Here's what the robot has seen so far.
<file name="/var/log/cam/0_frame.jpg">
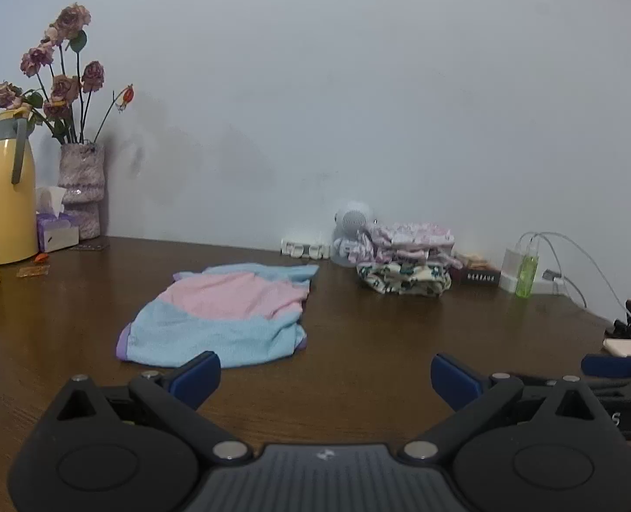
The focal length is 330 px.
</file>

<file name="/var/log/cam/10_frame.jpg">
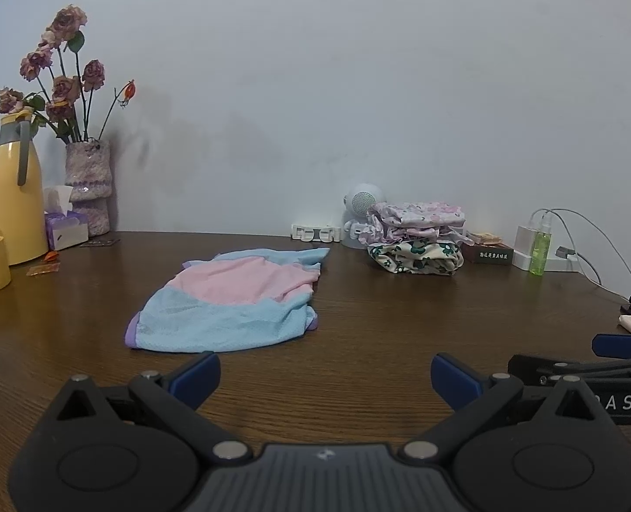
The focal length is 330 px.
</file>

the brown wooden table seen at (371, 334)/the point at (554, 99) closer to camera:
the brown wooden table seen at (371, 334)
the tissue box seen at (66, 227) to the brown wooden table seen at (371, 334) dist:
668 millimetres
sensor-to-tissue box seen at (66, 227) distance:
557 millimetres
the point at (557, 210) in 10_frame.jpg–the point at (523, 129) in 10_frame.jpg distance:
225 millimetres
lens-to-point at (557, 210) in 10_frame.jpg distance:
658 millimetres
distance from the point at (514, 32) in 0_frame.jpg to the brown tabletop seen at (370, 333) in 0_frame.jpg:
855 millimetres
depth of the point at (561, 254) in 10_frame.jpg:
604 millimetres
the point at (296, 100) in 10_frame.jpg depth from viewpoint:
657 millimetres
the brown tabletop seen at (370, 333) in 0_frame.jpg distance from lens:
369 millimetres
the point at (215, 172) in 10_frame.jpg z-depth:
711 millimetres
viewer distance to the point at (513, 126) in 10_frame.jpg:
624 millimetres
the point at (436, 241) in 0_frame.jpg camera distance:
484 millimetres
